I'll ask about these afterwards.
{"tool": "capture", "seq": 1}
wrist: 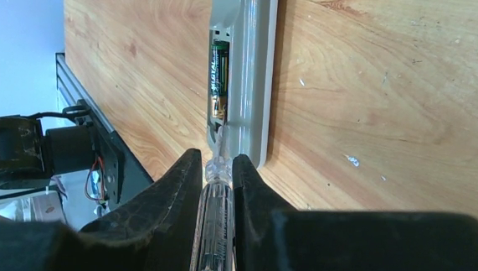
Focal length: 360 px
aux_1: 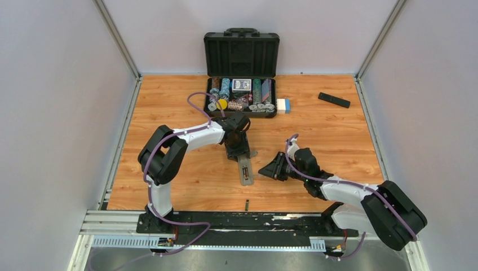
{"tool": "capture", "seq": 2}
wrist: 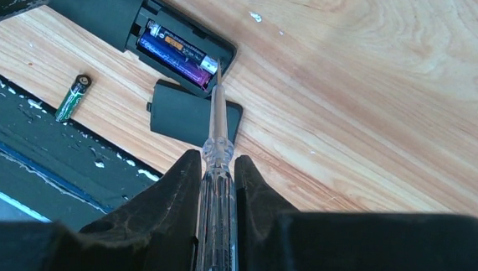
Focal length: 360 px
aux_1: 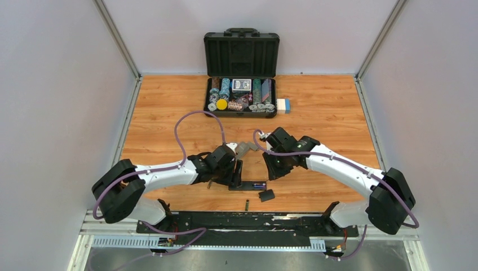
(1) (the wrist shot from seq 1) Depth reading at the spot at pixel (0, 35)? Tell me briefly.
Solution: About 63.2 cm from the camera.
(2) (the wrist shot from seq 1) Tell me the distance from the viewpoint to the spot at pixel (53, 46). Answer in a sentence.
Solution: Its depth is about 69.3 cm.
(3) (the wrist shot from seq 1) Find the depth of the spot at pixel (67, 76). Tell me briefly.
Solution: Looks like 64.8 cm.
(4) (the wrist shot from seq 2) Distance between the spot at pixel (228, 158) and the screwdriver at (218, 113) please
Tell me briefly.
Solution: ~2.9 cm
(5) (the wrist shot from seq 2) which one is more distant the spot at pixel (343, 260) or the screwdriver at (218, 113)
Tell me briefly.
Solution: the screwdriver at (218, 113)
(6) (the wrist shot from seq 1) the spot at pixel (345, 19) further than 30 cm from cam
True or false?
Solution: False.
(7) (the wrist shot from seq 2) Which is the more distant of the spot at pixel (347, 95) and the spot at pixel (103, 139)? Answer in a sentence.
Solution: The spot at pixel (103, 139) is further.
